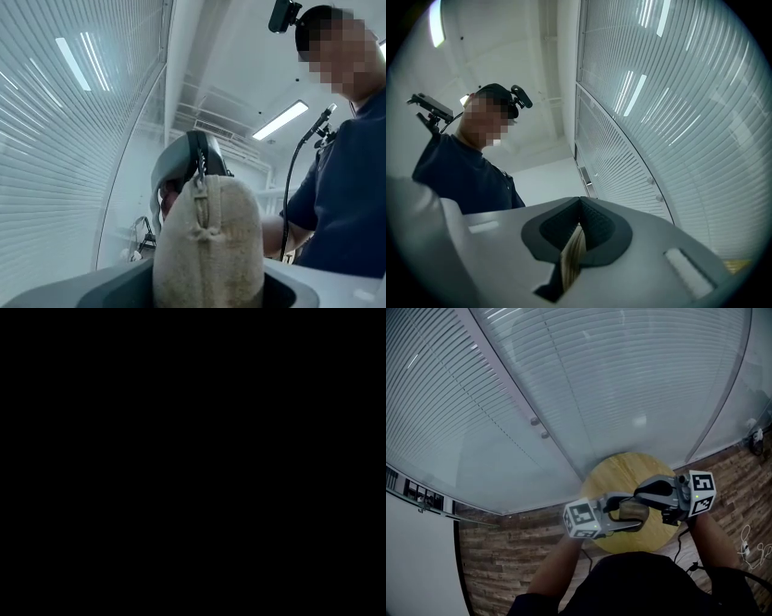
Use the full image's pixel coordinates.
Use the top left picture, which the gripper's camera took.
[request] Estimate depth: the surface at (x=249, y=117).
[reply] Somewhere near 3.07 m.
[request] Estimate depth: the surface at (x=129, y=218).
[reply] Somewhere near 1.50 m.
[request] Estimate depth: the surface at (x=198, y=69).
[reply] Somewhere near 2.46 m.
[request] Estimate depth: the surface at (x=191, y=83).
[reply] Somewhere near 2.80 m.
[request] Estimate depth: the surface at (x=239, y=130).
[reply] Somewhere near 3.51 m.
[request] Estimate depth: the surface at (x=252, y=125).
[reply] Somewhere near 3.29 m.
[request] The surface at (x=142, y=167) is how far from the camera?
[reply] Approximately 1.62 m.
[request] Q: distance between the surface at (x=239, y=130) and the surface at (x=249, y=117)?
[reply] Somewhere around 0.50 m.
